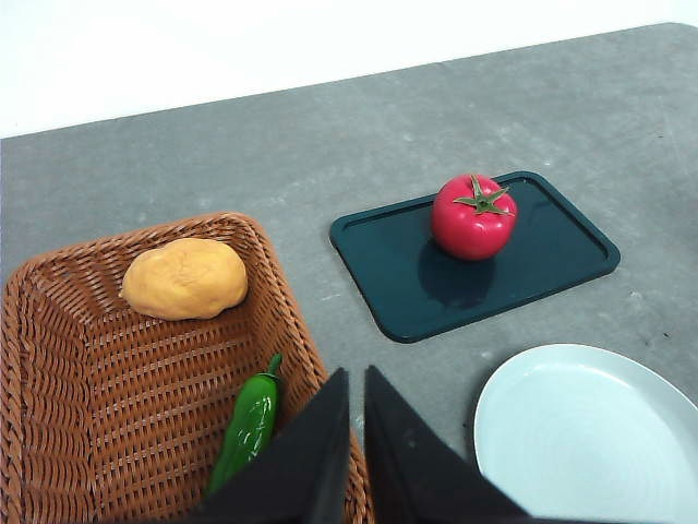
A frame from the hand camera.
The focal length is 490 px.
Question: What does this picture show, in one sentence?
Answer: It shows a robot gripper's view of a grey table with food-like items in a woven basket and on a dark tray, next to an empty plate.

Question: Which is further off, the wicker basket at column 65, row 383 or the spot at pixel column 273, row 473?
Answer: the wicker basket at column 65, row 383

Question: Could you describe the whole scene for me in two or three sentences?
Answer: A grey tabletop holds a brown woven basket, a dark tray and a pale plate. The basket contains a lumpy yellow-orange item and a green pepper, while a red tomato sits on the tray and the plate is empty. Dark gripper fingers reach in from the bottom edge.

Question: Using depth, how far is the spot at pixel column 273, row 473 from the orange fruit at column 183, row 280?
Answer: around 0.330 meters

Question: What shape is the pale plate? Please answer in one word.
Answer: Round

Question: Could you check if the green pepper at column 248, row 425 is closer to the camera than 0.2 meters? (Y/N)
Answer: N

